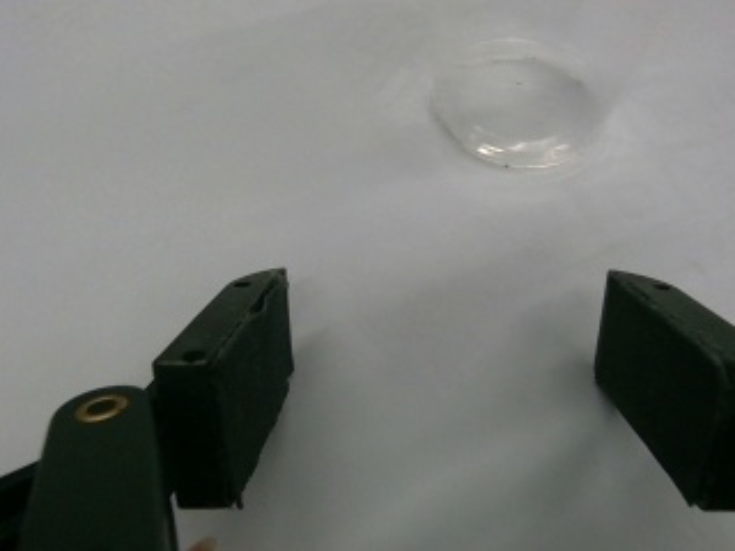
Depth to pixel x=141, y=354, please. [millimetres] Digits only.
113

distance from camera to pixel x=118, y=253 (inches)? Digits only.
5.0

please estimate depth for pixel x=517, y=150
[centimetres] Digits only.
13.9

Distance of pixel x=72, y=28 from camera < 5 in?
Nope.

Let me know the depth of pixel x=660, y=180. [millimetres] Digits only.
131

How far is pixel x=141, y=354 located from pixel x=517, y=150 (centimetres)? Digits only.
11.0

